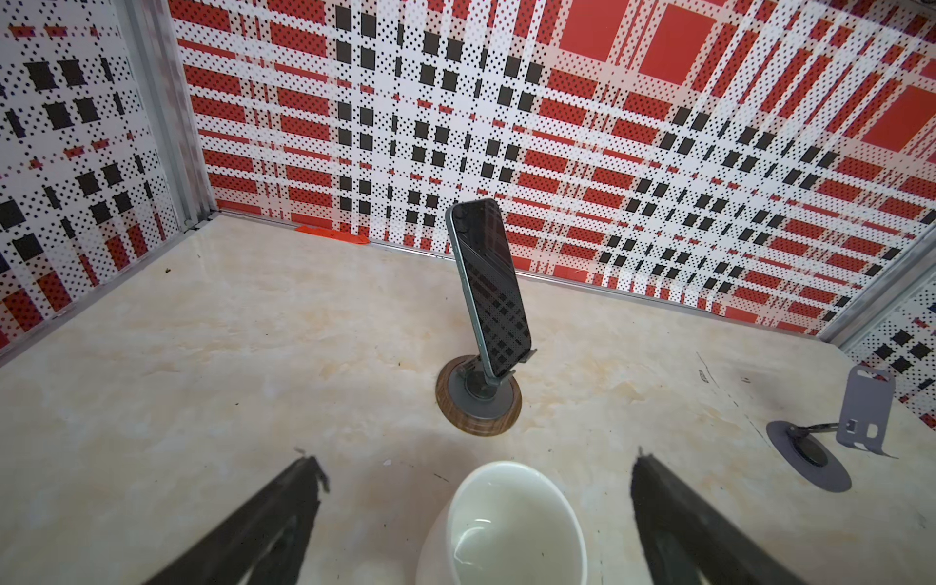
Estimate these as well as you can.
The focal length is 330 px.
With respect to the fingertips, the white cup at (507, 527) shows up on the right side of the frame.
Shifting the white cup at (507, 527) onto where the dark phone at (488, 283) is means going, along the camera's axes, 10 mm to the left, 164 mm up and 57 mm forward.
